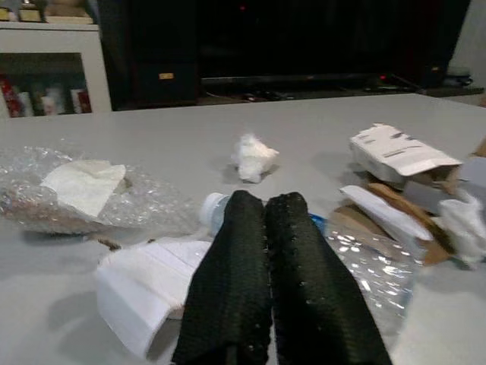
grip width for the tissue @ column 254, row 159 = 4 centimetres
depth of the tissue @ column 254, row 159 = 33 centimetres
